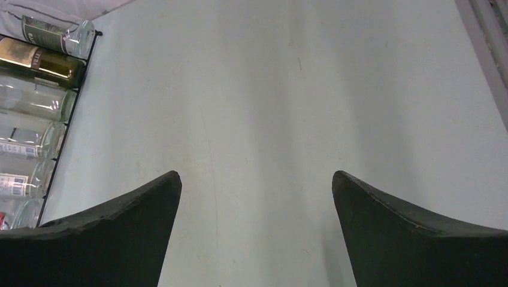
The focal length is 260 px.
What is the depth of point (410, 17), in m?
0.406
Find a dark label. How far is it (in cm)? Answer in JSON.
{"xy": [43, 34], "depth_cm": 56.1}
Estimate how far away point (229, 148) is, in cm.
46.2
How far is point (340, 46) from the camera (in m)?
0.435
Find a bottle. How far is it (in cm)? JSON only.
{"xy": [25, 173], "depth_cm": 51.9}
